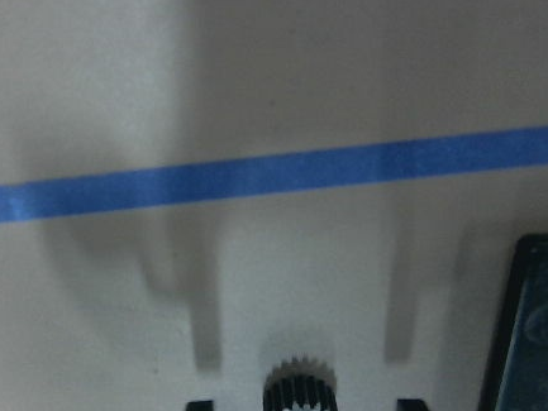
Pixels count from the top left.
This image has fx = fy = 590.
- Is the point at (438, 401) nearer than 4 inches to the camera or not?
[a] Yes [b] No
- [b]
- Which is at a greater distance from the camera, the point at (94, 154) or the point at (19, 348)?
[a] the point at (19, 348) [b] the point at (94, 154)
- [a]
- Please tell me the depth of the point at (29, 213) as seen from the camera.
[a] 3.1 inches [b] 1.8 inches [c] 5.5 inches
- [c]
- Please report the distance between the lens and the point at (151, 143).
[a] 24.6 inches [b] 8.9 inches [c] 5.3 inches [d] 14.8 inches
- [c]
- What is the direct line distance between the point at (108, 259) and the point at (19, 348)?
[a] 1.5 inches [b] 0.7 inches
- [a]
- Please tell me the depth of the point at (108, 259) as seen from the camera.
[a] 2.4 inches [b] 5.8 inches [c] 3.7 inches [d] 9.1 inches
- [b]
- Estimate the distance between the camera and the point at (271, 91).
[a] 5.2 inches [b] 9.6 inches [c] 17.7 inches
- [a]
